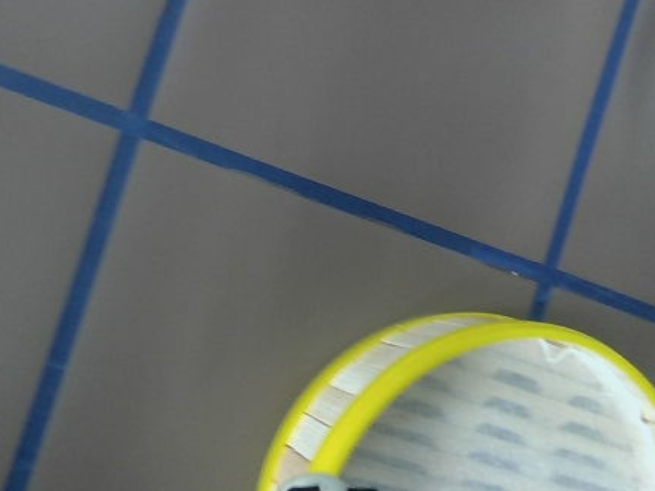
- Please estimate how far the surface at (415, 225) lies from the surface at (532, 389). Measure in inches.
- About 4 in.
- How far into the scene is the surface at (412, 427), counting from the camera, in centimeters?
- About 34 cm from the camera.
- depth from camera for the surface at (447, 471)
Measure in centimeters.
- It's about 35 cm away.
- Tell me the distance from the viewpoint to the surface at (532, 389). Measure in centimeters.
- 36 cm, roughly.
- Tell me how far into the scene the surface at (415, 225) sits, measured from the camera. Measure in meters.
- 0.38 m from the camera.
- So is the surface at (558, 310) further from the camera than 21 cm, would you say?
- Yes
